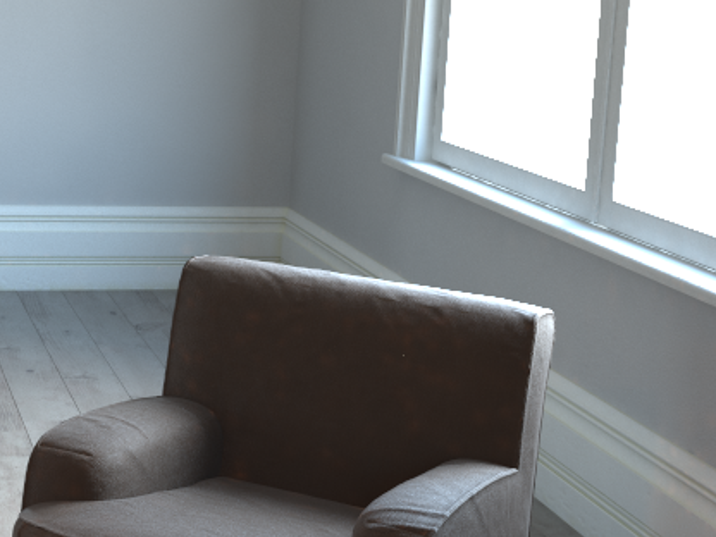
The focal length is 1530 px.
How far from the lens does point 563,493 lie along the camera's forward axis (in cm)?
424

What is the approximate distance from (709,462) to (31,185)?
136 inches

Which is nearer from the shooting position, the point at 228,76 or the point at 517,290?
the point at 517,290

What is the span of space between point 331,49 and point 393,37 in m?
0.68

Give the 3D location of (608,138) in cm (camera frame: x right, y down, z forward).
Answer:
(66, -35, 414)

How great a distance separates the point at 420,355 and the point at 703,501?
92cm

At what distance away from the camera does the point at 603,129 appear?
163 inches

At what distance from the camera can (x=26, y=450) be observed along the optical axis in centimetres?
440

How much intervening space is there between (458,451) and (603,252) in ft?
3.42

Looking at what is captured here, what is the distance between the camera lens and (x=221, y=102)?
645 cm

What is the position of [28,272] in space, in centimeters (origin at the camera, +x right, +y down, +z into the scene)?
(-137, 2, 629)

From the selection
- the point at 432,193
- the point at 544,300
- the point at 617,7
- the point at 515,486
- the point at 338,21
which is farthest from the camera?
the point at 338,21

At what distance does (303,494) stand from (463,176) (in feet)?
6.52

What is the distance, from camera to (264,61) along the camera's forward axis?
6.47m

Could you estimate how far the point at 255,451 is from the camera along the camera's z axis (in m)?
3.24

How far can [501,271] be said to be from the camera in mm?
4669

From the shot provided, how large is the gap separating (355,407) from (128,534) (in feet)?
2.09

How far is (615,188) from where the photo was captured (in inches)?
162

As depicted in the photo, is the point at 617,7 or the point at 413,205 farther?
the point at 413,205

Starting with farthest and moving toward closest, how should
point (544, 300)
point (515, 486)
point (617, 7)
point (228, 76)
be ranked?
point (228, 76), point (544, 300), point (617, 7), point (515, 486)

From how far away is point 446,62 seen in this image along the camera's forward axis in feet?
16.8

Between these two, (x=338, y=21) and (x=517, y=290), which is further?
(x=338, y=21)

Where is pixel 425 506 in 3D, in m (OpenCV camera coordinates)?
(0.11, 0.40, 2.68)
